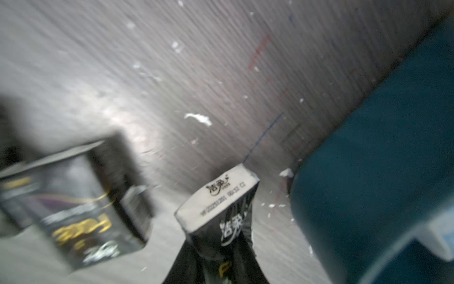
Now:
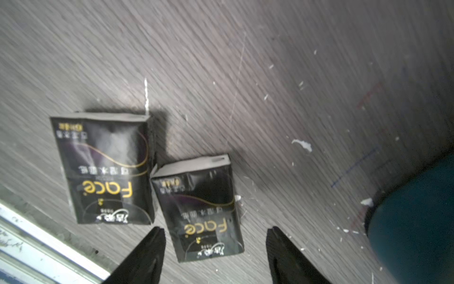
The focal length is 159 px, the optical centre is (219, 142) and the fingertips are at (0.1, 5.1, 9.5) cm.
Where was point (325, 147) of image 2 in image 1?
[225, 118]
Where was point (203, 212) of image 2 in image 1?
[72, 211]
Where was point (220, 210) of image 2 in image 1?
[93, 205]
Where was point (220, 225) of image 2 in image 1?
[101, 223]
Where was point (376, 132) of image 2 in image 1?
[277, 95]
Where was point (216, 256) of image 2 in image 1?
[110, 259]
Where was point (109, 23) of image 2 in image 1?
out of view
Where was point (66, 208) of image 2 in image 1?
out of view
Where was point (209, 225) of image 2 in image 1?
[86, 226]
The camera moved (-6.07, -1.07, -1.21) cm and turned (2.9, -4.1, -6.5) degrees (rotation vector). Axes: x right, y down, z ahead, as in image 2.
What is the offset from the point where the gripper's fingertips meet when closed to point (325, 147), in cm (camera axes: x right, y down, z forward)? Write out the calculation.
Match in image 1: (225, 118)
Lens distortion: small
Without the rotation = (225, 118) rotated by (-2.9, 4.1, 6.5) degrees = (239, 128)
Shift in x = 239 − 325 = -86 px
Pixels from centre = 239 − 219 = 20 px
Depth = (focal length × move right − pixels from centre × move ahead) ÷ shift = (159 × (-6.07) − 20 × (-1.21)) ÷ (-86) = (-965.13 − (-24.2)) ÷ (-86) = -940.93 ÷ (-86) = 10.9 cm
Right of the camera = (x − centre x) × depth ÷ focal length = (325 − 219) × 10.9 ÷ 159 = 7.3 cm
Down from the camera = (y − centre y) × depth ÷ focal length = (147 − 142) × 10.9 ÷ 159 = 0.3 cm
Offset = (right, down, depth) − fingertips = (7.3, 0.3, 10.9) − (0.1, 5.1, 9.5) = (7.2, -4.8, 1.4) cm
If I closed now, would that point be between the fingertips? no
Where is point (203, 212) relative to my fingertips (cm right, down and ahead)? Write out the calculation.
Match in image 1: (72, 211)
Lens distortion: small
Without the rotation = (72, 211) rotated by (-2.9, 4.1, 6.5) degrees = (82, 200)
Shift in x = 82 − 203 = -121 px
Pixels from centre = 82 − 219 = -137 px
Depth = (focal length × move right − pixels from centre × move ahead) ÷ shift = (159 × (-6.07) − (-137) × (-1.21)) ÷ (-121) = (-965.13 − 165.77) ÷ (-121) = -1130.9 ÷ (-121) = 9.3 cm
Right of the camera ≈ -0.9 cm
Down from the camera ≈ 3.8 cm
Offset = (right, down, depth) − fingertips = (-0.9, 3.8, 9.3) − (0.1, 5.1, 9.5) = (-1.0, -1.3, -0.2) cm
If I closed now, would that point be between the fingertips? maybe
